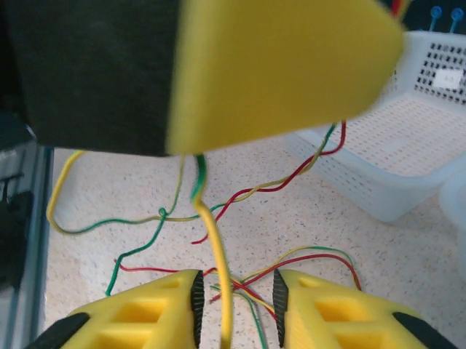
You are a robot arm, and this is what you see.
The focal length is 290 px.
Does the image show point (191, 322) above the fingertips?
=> No.
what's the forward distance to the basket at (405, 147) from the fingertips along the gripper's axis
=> 331 millimeters.
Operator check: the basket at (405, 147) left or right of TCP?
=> Right.
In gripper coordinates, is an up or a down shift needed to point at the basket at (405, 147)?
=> Down.
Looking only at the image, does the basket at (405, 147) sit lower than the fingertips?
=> No.
